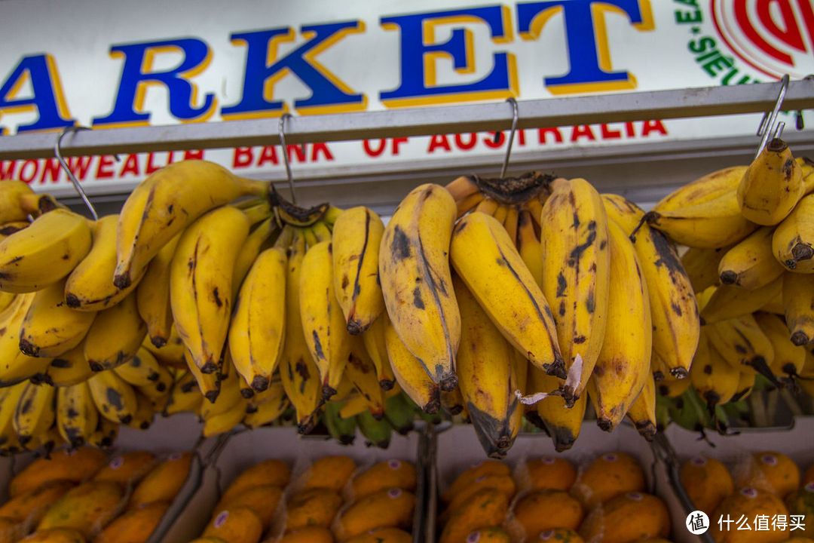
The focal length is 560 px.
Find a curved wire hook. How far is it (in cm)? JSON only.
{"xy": [68, 170], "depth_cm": 52.3}
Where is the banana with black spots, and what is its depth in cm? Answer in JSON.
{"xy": [576, 273], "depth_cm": 36.8}
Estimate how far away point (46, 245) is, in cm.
40.6
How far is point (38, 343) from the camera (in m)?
0.416
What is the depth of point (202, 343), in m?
0.406
